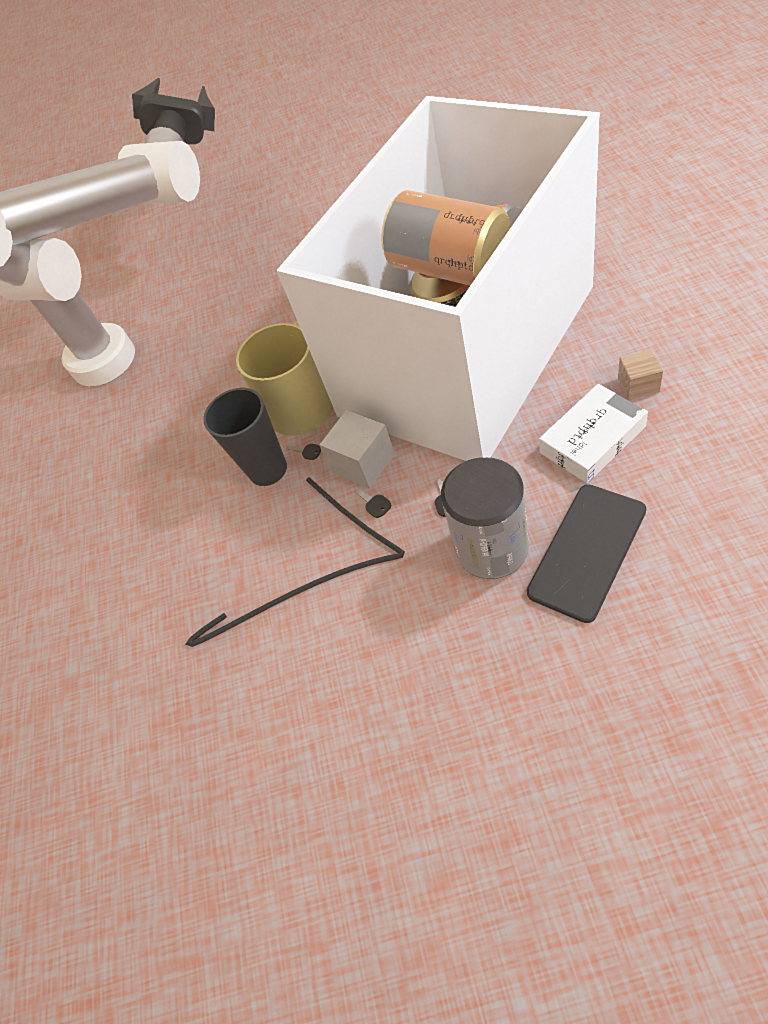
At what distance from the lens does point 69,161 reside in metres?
1.366

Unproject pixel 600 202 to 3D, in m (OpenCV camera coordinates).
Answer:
(0.296, -0.424, 0.972)

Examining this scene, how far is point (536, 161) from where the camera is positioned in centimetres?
78.1

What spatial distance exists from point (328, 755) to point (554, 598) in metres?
0.255

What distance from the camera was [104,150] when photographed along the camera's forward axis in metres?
1.360

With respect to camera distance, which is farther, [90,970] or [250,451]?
[250,451]

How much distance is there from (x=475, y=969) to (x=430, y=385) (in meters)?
0.501

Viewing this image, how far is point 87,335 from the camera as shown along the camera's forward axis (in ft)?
3.102

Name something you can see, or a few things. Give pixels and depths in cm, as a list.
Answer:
- key (375, 504): 78.0 cm
- mug (290, 391): 80.1 cm

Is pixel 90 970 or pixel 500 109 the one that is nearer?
pixel 90 970

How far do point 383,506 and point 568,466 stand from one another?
201 mm

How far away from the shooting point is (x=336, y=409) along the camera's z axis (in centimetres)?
85.1

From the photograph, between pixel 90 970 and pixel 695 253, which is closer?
pixel 90 970

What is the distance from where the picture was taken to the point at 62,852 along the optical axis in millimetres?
650

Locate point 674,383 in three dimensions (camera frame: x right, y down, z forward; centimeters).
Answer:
(32.1, -14.2, 78.4)

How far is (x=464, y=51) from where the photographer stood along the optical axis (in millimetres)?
1268

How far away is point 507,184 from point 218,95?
0.842 metres

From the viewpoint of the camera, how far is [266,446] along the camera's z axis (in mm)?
776
